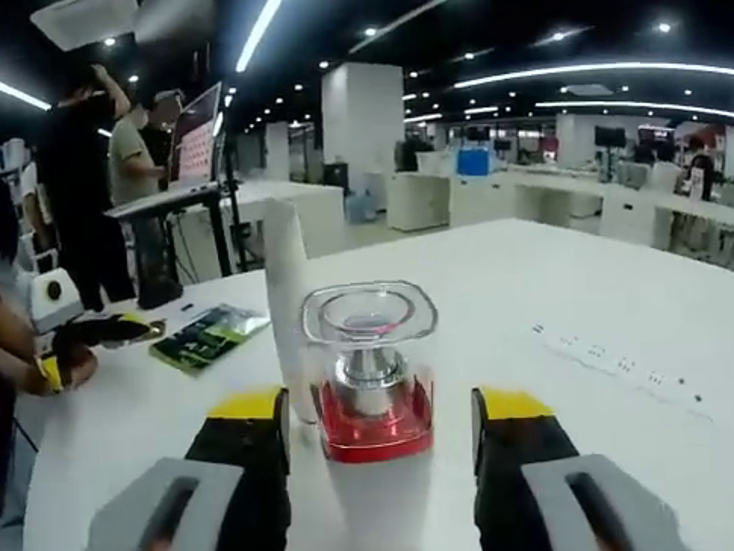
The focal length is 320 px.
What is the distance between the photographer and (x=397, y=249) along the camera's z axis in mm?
729

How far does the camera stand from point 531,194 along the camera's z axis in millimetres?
2505

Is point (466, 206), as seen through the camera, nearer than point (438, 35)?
Yes

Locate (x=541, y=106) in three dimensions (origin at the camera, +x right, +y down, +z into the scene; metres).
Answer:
(3.011, -2.889, 4.383)

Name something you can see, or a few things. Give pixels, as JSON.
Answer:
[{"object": "pump bottle", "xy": [371, 420]}]

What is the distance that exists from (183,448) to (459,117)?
578.7 centimetres

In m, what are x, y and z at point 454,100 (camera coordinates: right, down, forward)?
(1.512, -3.022, 4.812)

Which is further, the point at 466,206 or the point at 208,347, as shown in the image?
the point at 466,206

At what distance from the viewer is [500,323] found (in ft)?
1.267

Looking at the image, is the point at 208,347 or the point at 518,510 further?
the point at 208,347

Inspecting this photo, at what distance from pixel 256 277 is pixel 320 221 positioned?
1587mm

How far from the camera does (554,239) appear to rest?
2.363 ft

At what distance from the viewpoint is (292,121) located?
513.5cm

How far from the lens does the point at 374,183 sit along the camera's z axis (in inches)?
180.79

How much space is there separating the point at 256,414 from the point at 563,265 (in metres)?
0.631

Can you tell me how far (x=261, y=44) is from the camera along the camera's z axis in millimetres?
3397

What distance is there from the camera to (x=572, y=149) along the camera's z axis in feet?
14.190

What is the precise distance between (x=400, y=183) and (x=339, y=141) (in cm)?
167.9
